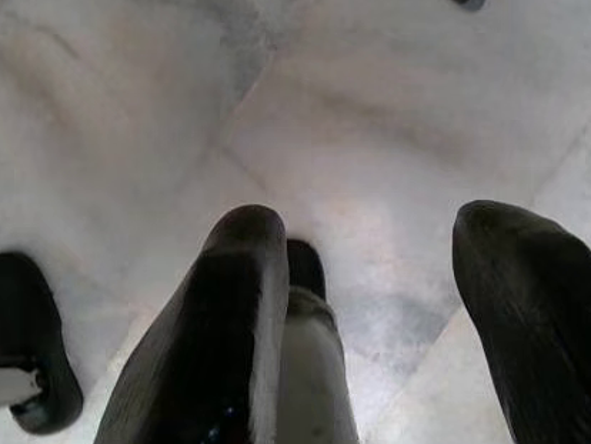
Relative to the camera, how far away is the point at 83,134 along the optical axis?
633 mm

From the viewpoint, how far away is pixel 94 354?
2.092 feet

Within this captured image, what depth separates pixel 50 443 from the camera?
2.102 feet

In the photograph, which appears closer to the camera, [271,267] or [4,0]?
[271,267]

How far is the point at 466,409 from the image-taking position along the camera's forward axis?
64.0 centimetres

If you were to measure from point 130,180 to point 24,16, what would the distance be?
0.219 metres

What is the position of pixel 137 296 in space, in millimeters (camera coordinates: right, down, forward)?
(-172, 81, 636)

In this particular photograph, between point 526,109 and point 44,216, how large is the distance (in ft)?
1.803

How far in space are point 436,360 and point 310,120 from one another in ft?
0.981

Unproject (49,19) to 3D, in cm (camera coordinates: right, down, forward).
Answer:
(-27.5, -22.6, 63.0)

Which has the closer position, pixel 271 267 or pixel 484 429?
pixel 271 267

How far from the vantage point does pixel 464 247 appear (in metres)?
0.095

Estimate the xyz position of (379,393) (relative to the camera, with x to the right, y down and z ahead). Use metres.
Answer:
(0.092, 0.188, 0.640)

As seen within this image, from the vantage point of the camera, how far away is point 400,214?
0.636m

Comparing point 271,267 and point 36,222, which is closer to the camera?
point 271,267

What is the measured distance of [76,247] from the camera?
2.084 feet

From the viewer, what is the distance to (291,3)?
2.063ft

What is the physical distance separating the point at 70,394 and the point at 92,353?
0.149ft

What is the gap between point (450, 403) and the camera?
640 millimetres

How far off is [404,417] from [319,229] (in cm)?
22.7

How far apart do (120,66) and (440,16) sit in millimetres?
364
